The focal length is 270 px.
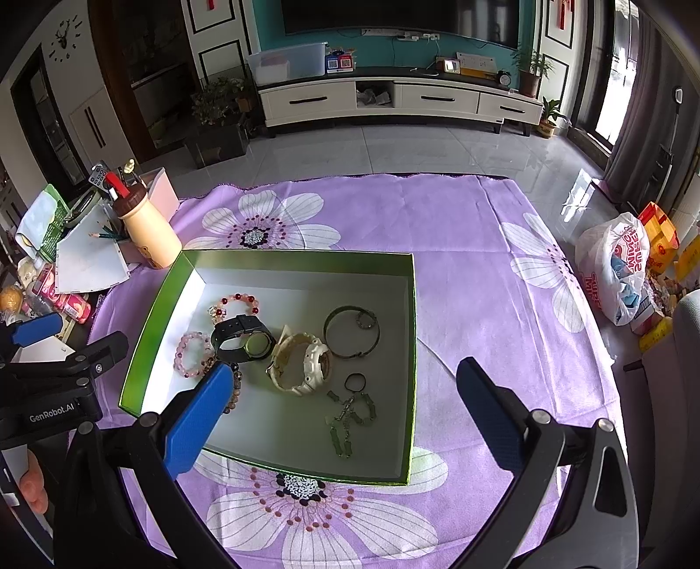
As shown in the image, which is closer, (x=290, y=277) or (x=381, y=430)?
(x=381, y=430)

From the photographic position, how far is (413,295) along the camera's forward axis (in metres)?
0.23

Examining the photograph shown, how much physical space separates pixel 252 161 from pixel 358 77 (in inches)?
33.21

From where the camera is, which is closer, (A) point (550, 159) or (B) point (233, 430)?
(B) point (233, 430)

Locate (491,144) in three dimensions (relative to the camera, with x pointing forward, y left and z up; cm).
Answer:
(148.6, -97.6, 96.3)

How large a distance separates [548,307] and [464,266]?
0.14 m

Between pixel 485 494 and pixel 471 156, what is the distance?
1.66 meters

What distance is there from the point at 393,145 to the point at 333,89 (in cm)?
52.9

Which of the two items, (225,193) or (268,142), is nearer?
(225,193)

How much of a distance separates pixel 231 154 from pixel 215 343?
1.65m

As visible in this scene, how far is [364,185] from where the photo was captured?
0.45 meters

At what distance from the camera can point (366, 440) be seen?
22.3 cm

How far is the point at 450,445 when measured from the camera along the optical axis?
21.4cm

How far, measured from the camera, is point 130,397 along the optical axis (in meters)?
0.19

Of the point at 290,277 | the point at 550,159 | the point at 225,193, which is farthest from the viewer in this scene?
the point at 550,159

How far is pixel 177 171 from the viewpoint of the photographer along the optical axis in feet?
5.08

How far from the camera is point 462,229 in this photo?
0.38 metres

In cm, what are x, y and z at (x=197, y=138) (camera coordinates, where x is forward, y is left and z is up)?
(132.2, 96.4, 92.9)

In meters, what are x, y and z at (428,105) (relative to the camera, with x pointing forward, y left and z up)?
(1.439, -0.520, 1.177)

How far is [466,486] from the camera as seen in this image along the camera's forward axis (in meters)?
0.19

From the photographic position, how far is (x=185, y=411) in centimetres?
6.7

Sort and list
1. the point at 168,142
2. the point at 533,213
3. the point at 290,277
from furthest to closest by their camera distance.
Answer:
the point at 168,142, the point at 533,213, the point at 290,277

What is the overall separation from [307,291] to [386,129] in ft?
5.38
